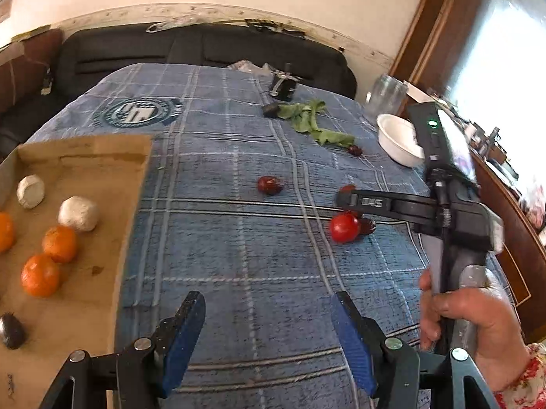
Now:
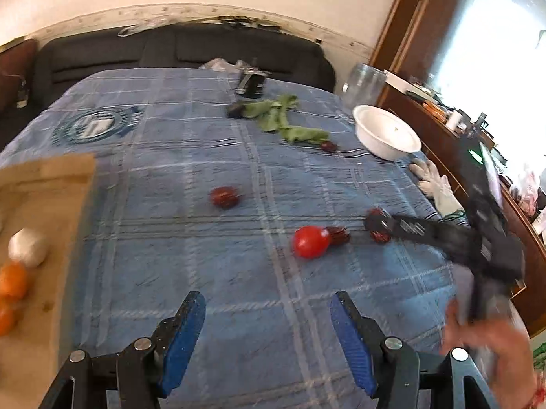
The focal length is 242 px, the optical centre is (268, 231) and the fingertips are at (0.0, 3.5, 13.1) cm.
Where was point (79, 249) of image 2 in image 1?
[135, 218]
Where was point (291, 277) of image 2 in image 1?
[327, 256]
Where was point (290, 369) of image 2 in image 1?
[328, 335]
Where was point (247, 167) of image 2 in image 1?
[287, 161]
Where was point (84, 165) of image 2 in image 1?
[139, 144]
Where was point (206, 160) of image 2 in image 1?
[250, 152]
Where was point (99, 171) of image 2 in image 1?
[152, 152]
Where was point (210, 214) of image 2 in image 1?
[255, 199]
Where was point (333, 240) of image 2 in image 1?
[362, 228]
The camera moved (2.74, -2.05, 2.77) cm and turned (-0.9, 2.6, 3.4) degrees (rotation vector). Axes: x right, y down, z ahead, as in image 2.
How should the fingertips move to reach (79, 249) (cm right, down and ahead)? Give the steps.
Match in image 1: (135, 218)
Lens distortion: too large to triangulate
Depth by eye: about 14.7 cm
Right of the camera: about -14.9 cm
Down from the camera: about 1.3 cm
Offset = (right, down, depth) - fingertips = (-14.9, 1.3, 14.7) - (0.0, 3.5, 13.1) = (-14.9, -2.2, 1.6) cm
Between the fingers? no
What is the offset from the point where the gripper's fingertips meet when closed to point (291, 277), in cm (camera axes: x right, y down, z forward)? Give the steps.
Match in image 1: (327, 256)
Lens distortion: small
Corrected for the turn = (327, 256) rotated by (0.9, -2.6, -3.4) degrees = (317, 249)
Parallax in y = 249 - 277 = -28 px
Pixels from centre = 249 - 231 = 18 px
Depth = (focal length * move down - pixels from centre * move ahead) / parallax = (242 * (-2.05) - 18 * 2.77) / (-28) = (-496.1 - 49.86) / (-28) = -545.96 / (-28) = 19.5 cm
Right of the camera = (x - centre x) * depth / focal length = (291 - 268) * 19.5 / 242 = 1.9 cm
Down from the camera = (y - centre y) * depth / focal length = (277 - 231) * 19.5 / 242 = 3.7 cm
Offset = (right, down, depth) - fingertips = (1.9, 3.7, 19.5) - (0.0, 3.5, 13.1) = (1.9, 0.2, 6.4) cm
Between the fingers? no
